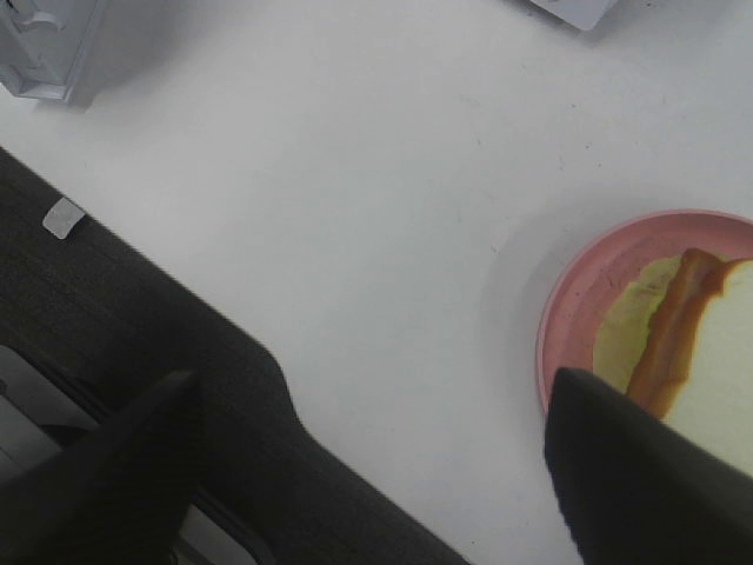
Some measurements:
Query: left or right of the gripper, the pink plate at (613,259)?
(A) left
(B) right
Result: (B) right
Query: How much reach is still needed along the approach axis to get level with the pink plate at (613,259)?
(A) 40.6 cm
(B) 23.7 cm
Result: (B) 23.7 cm
